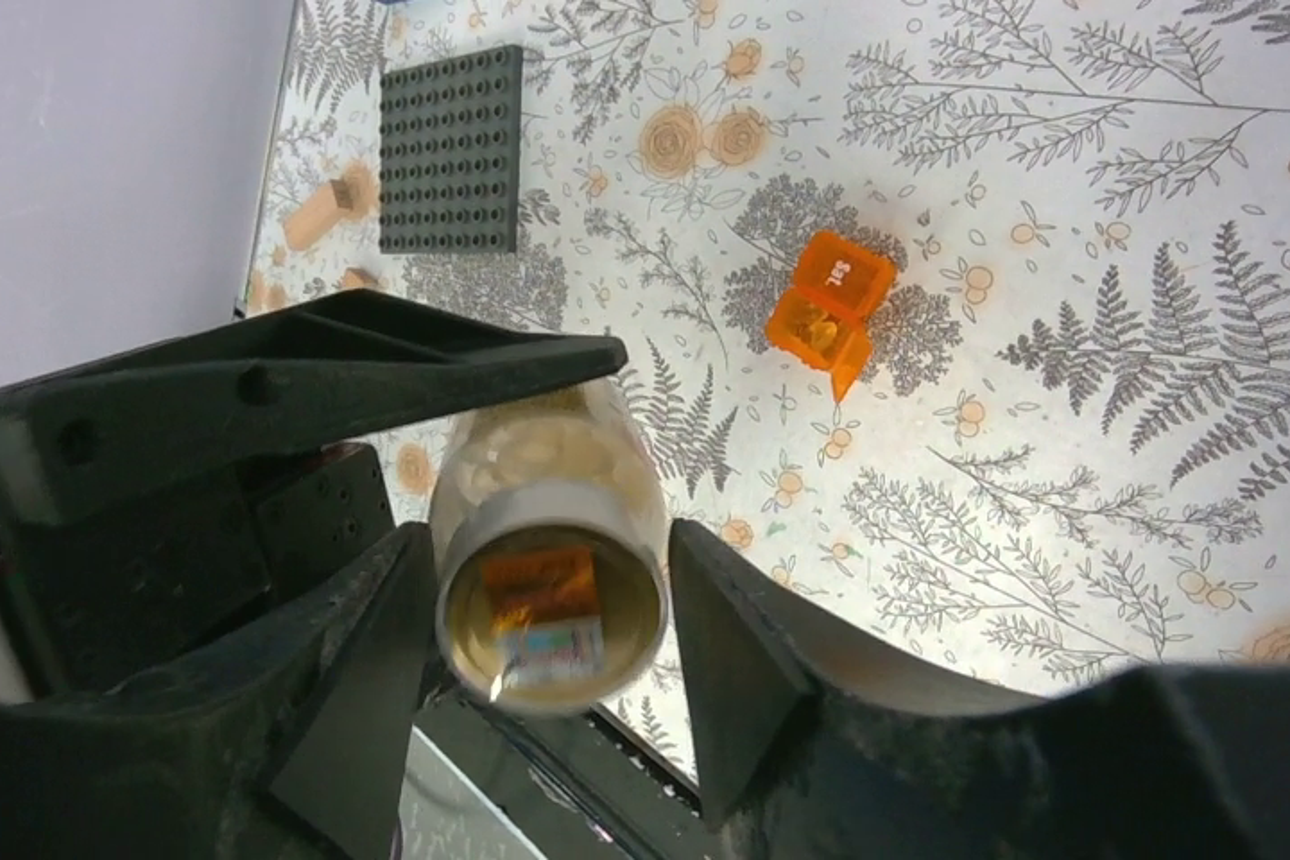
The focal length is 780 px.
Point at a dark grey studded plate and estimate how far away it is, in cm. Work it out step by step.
Position in the image: (452, 147)
Endpoints: (448, 251), (452, 57)
Span in the image = sqrt((452 - 448)^2 + (251 - 57)^2) = 194 px
Real span: about 12.7 cm
Depth = focal length * real span / span in the image = 780 * 12.7 / 194 = 51.1 cm
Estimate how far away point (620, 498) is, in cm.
14.3
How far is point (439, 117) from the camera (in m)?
0.527
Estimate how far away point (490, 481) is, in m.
0.149
